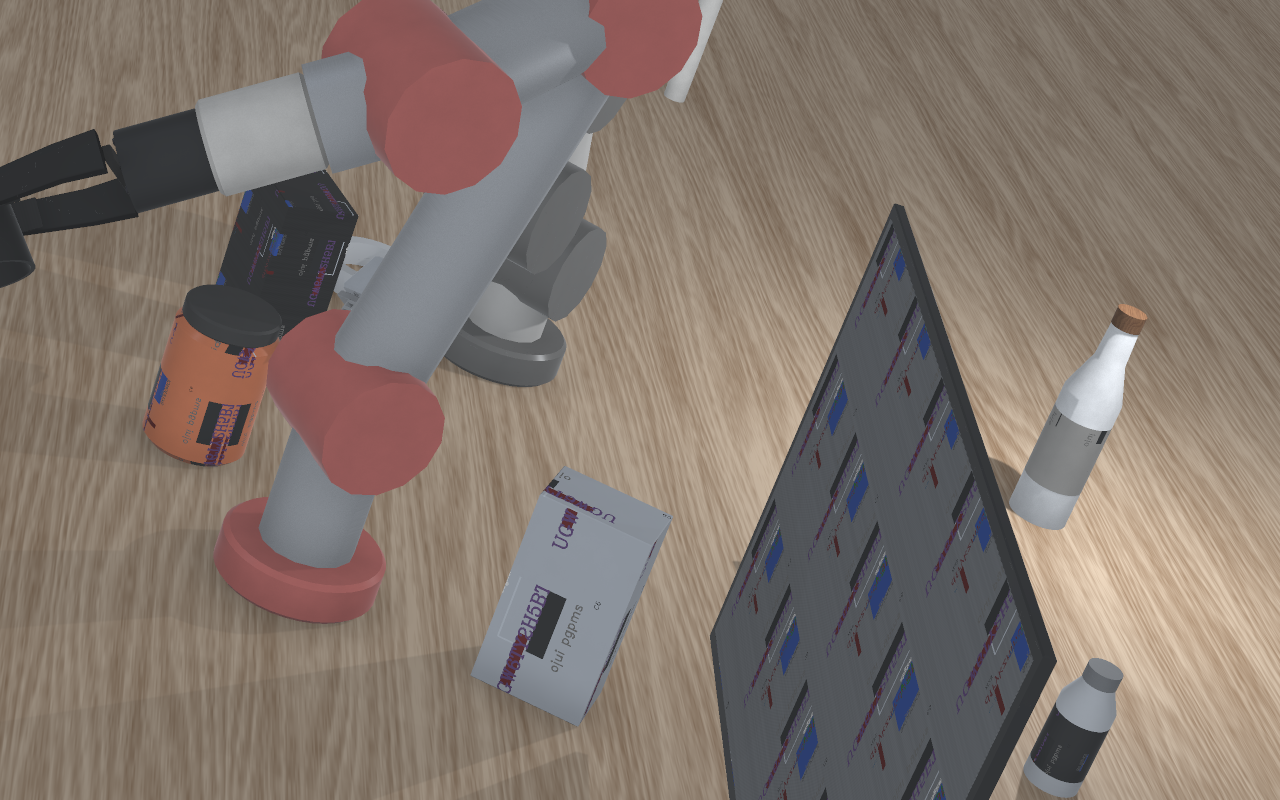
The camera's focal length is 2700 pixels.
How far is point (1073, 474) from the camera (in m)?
2.621
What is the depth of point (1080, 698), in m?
2.158
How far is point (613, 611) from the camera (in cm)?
198.4
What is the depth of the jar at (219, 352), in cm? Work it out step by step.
Real size ≈ 14.5 cm
Edge pixels: (186, 462), (239, 289)
Apparent size = √((239 − 186)² + (462 − 289)²) = 181 px
Distance from the camera = focal length × real size / apparent size = 2700 × 14.5 / 181 = 216.3 cm
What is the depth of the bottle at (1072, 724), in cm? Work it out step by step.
Real size ≈ 4.7 cm
Edge pixels: (1050, 713), (1103, 740)
Apparent size = √((1103 − 1050)² + (740 − 713)²) = 59 px
Distance from the camera = focal length × real size / apparent size = 2700 × 4.7 / 59 = 215.1 cm
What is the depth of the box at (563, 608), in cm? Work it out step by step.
Real size ≈ 17.5 cm
Edge pixels: (526, 701), (613, 488)
Apparent size = √((613 − 526)² + (701 − 488)²) = 230 px
Distance from the camera = focal length × real size / apparent size = 2700 × 17.5 / 230 = 205.4 cm
